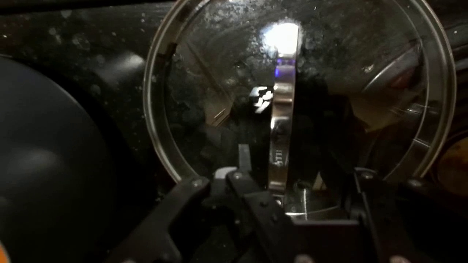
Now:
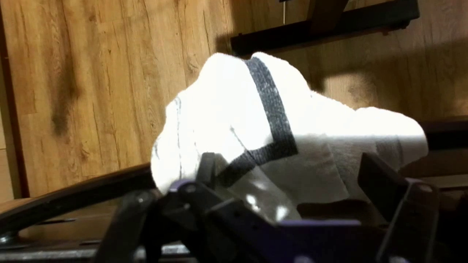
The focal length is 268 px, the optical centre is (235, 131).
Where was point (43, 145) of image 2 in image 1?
out of view
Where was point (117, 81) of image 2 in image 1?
out of view
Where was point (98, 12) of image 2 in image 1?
out of view
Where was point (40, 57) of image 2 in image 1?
out of view
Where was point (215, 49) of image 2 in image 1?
out of view
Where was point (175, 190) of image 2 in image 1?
on the gripper
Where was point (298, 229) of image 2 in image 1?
on the gripper
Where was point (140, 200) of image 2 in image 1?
on the gripper
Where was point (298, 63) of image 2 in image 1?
out of view
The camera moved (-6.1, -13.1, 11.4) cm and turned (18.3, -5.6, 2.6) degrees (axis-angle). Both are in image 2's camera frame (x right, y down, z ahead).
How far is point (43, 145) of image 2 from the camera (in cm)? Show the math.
Same point in image 1: out of view, so can't triangulate
Depth ≈ 124.3 cm
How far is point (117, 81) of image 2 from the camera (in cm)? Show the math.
Same point in image 1: out of view, so can't triangulate
Depth ≈ 115.1 cm
